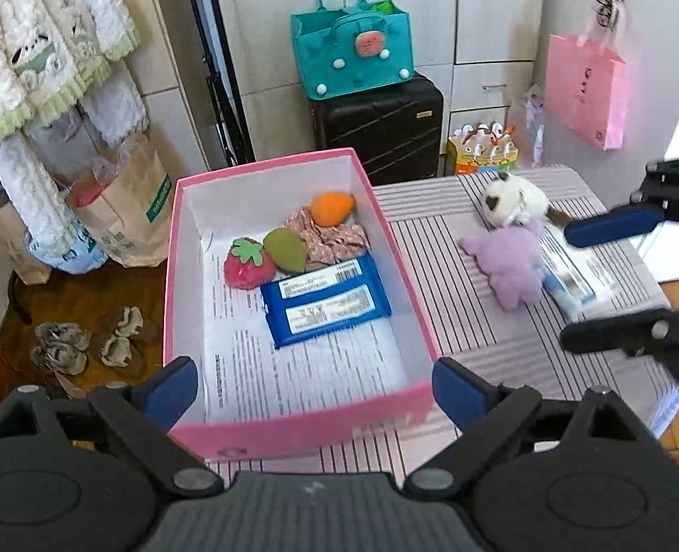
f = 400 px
[INFO] the surface at <498, 398> / the surface at <521, 5> distance: 1410 millimeters.
[INFO] estimated depth of the surface at <431, 355>: 294 millimeters.
[INFO] the surface at <431, 355> → the surface at <512, 239> length: 227 millimeters.
[INFO] the surface at <91, 147> to the surface at <475, 127> straight line: 1389 millimeters.
[INFO] the surface at <498, 398>/the surface at <521, 5> closer to camera: The surface at <498, 398>.
[INFO] sensor-to-surface at <183, 109> distance: 1182 millimeters.
[INFO] the surface at <91, 147> distance from lens: 1169 millimeters.
